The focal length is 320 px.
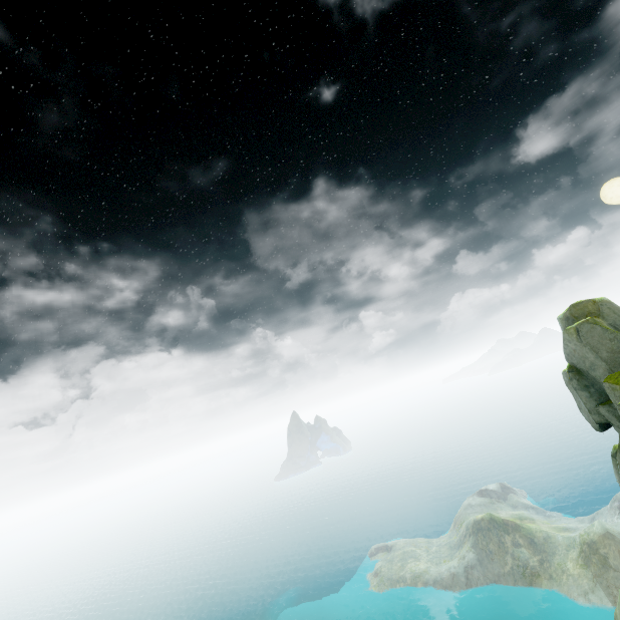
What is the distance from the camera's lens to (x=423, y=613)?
1855 inches

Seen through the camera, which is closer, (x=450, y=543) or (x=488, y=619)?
(x=488, y=619)

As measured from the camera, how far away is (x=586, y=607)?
123 ft

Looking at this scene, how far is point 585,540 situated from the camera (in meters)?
42.4

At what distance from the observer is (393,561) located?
2271 inches

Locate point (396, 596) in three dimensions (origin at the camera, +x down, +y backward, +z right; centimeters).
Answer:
(4602, -5105, 1387)

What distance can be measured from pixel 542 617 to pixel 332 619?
102 feet

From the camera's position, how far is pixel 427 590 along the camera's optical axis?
4955cm

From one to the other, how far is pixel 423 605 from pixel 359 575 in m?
15.0

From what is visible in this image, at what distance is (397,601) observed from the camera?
5033 cm

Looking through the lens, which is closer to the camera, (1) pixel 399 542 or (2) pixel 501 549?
(2) pixel 501 549

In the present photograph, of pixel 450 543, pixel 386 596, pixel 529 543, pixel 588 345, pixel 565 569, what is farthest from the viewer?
pixel 450 543

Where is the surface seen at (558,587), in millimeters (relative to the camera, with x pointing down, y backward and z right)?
(35730, -41218, 31889)

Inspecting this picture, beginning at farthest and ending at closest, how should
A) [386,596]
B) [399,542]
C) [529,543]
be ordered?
[399,542]
[386,596]
[529,543]

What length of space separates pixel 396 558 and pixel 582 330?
61.5 metres

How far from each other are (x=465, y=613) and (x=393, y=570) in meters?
13.5

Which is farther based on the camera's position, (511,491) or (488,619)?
(511,491)

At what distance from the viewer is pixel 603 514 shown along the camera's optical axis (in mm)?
49708

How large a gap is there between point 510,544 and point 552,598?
7.24 m

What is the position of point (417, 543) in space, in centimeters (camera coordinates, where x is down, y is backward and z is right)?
(4498, -6144, 2070)

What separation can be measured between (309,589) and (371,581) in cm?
2361

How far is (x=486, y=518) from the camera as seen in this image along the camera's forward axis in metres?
51.5

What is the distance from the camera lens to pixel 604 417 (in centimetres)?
1544
